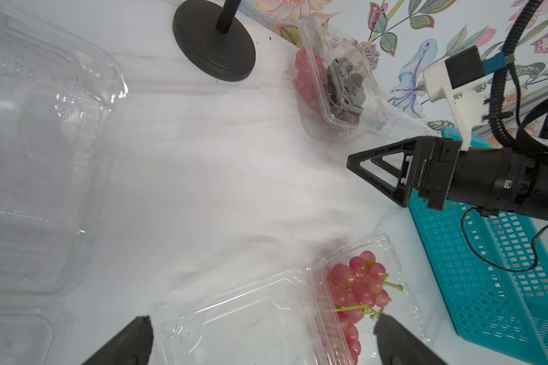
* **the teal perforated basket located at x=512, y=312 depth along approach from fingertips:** 14.7cm
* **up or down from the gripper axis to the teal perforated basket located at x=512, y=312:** Down
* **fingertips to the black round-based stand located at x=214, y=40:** 31.0cm
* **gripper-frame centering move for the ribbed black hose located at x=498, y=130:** Right 22.0cm; up 4.4cm
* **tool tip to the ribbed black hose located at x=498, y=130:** 27.4cm
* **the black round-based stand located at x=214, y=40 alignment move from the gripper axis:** Left 6.3cm; up 12.3cm
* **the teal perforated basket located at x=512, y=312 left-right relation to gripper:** Right
